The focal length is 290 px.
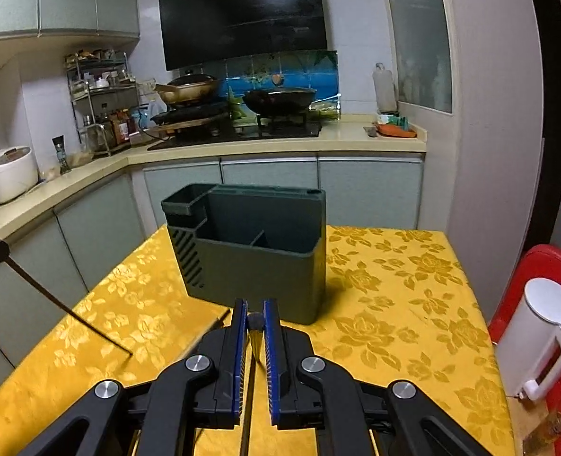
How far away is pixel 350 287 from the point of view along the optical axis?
1.435ft

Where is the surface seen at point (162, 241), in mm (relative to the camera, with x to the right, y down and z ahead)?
(-267, 28, 621)

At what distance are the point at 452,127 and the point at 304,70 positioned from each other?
3.095 ft

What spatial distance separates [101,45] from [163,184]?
3.210 ft

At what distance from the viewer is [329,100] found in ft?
4.599

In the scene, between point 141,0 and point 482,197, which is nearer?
point 482,197

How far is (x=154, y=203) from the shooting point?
1.204 metres

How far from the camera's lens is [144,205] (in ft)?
4.005

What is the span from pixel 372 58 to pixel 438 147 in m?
0.779

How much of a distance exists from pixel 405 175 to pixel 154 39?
5.066 ft

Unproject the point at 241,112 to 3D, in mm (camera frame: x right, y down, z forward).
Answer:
(-203, -635, 1507)

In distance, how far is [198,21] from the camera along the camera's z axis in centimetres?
116.8

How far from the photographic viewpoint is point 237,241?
40.3cm

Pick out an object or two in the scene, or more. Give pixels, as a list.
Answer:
- kettle (541, 344)

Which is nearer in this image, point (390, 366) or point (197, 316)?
point (390, 366)

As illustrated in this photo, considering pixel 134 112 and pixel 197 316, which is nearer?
pixel 197 316

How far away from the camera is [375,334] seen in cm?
34.6

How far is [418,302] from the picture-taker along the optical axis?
1.275 feet
